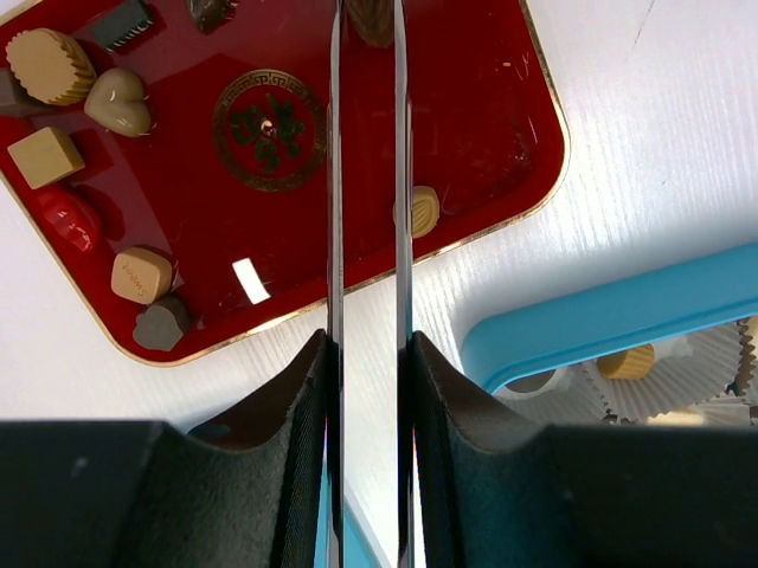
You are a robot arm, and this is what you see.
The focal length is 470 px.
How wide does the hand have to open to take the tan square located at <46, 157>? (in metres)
0.026 m
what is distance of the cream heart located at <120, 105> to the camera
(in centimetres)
20.5 cm
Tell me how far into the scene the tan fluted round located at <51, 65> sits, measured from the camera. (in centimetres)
19.4 cm
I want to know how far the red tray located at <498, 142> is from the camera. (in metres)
0.212 m
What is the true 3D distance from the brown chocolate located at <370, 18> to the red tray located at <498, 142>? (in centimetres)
7.6 cm
